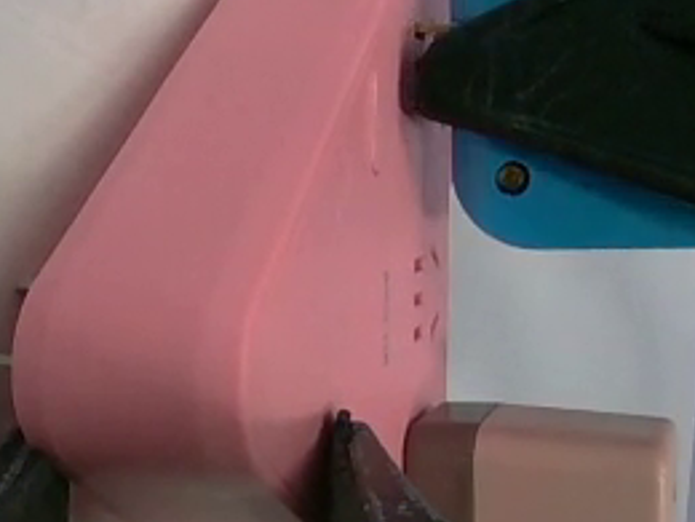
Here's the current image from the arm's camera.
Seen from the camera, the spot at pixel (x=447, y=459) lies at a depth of 19 centimetres.
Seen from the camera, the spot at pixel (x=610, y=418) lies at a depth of 20 centimetres.
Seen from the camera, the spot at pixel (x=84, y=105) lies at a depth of 16 centimetres.
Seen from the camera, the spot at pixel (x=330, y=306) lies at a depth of 14 centimetres.
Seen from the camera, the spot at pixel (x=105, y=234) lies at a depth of 13 centimetres.
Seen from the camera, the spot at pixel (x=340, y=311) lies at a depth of 15 centimetres.
